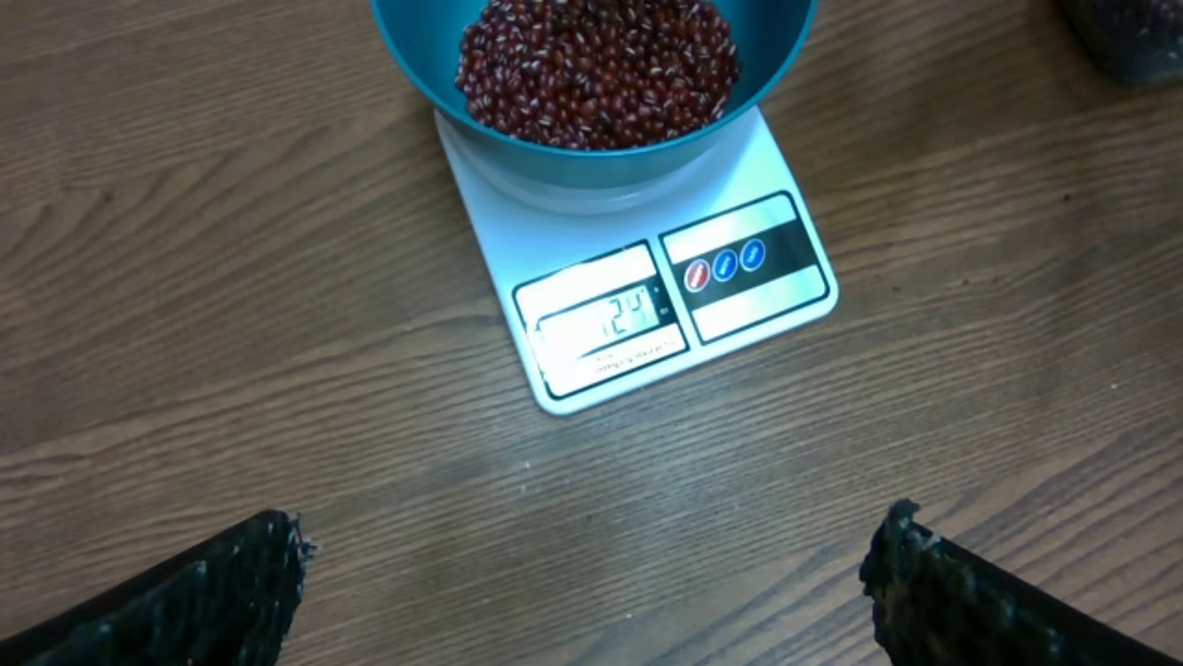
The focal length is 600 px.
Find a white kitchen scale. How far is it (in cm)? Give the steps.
Position in the image: (662, 271)
Opposite edges: (491, 270), (782, 161)
Size in the image = √((782 - 491)² + (270 - 161)²) = 311 px
True size ≈ 14.9 cm
Distance from the camera = focal length · true size / size in the image = 600 · 14.9 / 311 = 28.7 cm
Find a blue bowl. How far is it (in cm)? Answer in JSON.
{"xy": [420, 43], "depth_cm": 24.3}
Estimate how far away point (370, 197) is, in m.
0.308
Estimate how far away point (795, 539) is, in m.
0.273
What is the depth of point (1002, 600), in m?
0.069
